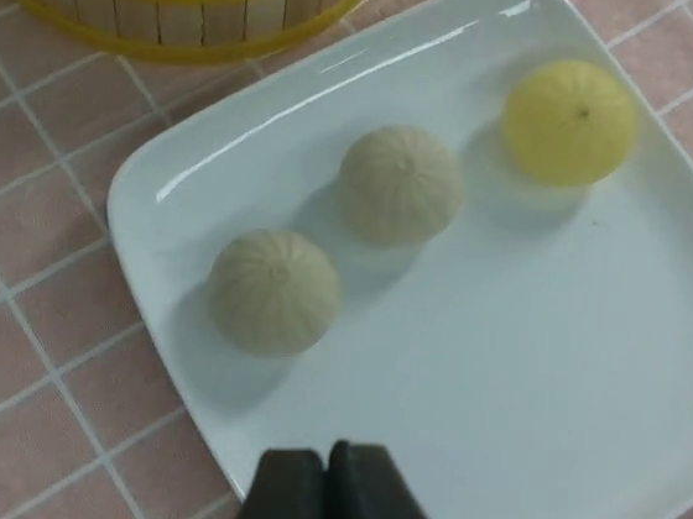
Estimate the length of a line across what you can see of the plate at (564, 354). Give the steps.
Physical size ~ 23.9 cm
Edges: (216, 460), (681, 151)
Size in the image = sqrt((681 - 216)**2 + (460 - 151)**2) = 558 px
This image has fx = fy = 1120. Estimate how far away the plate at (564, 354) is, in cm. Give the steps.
Depth = focal length * physical size / size in the image = 1120 * 23.9 / 558 = 48.0 cm
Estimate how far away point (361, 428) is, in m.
0.446
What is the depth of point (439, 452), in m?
0.444
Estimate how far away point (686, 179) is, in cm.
48.1
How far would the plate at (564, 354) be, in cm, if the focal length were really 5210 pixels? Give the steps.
Depth = focal length * physical size / size in the image = 5210 * 23.9 / 558 = 223.2 cm
